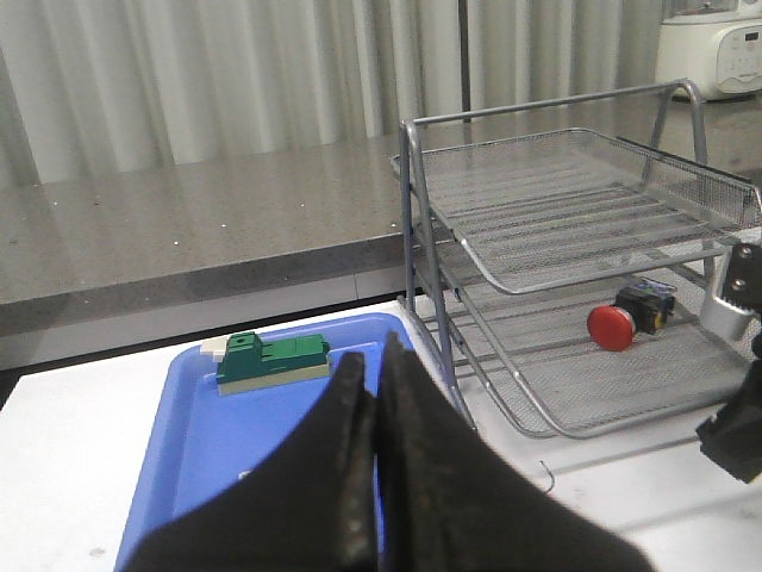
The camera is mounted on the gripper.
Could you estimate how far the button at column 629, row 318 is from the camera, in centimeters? 56.5 cm
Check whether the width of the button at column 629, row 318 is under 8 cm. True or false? True
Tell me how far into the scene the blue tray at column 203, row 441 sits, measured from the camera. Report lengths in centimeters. 55.7 cm
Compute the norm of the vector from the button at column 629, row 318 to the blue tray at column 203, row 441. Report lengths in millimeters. 424 mm
